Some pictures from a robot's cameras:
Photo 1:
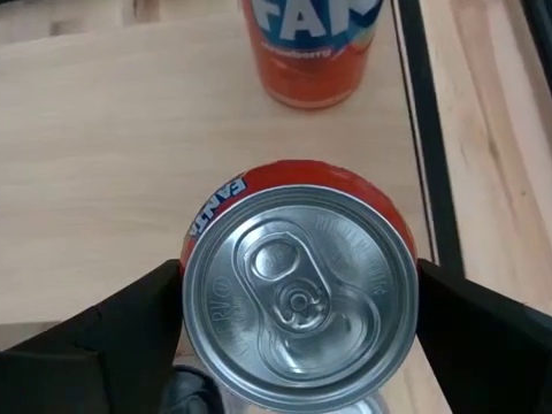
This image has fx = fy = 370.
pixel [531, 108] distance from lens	371 mm
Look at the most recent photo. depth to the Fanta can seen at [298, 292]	92 mm
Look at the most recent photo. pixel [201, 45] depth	252 mm
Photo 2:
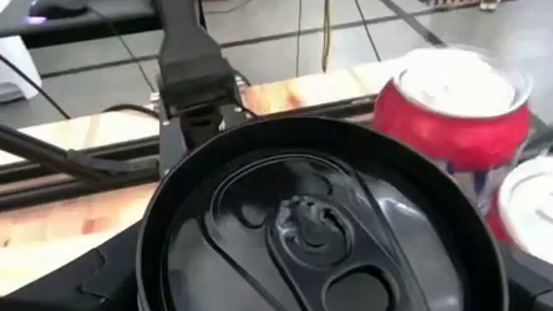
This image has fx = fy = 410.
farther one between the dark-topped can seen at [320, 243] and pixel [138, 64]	pixel [138, 64]
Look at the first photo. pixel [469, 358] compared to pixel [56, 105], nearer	pixel [469, 358]
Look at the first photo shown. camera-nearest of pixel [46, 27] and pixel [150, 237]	pixel [150, 237]
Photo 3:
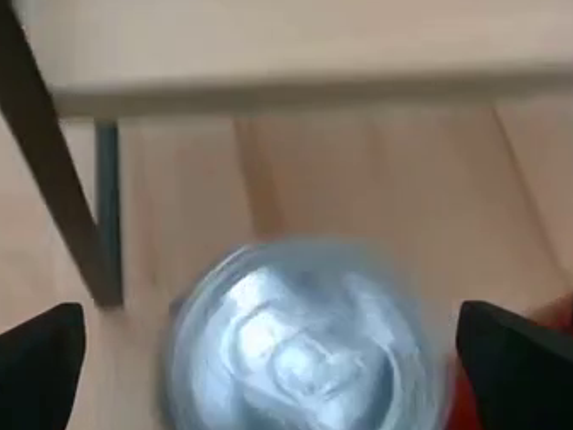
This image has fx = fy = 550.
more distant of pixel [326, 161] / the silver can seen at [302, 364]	pixel [326, 161]
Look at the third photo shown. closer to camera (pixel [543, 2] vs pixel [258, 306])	pixel [258, 306]
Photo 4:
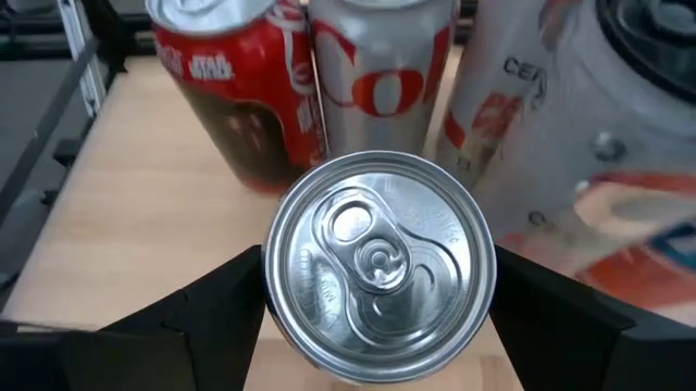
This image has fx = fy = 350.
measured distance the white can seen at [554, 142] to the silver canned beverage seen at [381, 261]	64 mm
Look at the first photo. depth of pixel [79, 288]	221 mm
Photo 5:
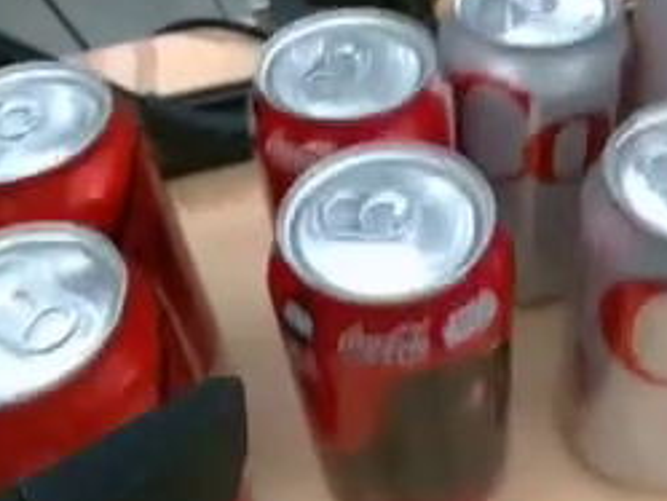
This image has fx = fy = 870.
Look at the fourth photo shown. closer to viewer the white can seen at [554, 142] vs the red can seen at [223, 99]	the white can
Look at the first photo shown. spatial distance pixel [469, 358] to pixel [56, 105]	278 mm
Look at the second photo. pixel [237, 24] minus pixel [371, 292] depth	2757 mm
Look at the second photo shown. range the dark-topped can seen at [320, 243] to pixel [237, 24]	2928 mm
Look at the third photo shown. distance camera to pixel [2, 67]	94 mm
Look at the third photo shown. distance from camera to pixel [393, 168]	283 mm
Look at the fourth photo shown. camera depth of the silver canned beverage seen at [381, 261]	91 mm
